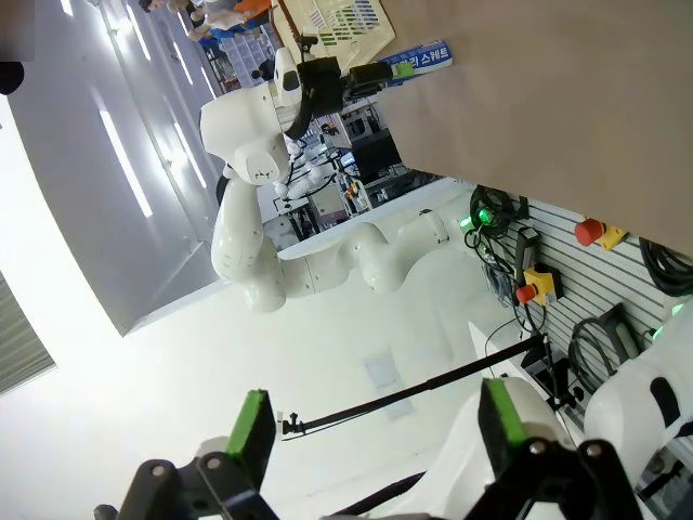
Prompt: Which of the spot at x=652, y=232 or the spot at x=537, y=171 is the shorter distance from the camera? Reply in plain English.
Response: That's the spot at x=652, y=232.

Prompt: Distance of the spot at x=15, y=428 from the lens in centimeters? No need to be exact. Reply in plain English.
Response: It's roughly 157 cm from the lens.

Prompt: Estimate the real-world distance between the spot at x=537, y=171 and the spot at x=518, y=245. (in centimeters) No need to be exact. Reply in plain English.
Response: Just about 33 cm.

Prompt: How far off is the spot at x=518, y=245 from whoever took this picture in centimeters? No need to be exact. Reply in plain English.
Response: It's roughly 86 cm from the lens.

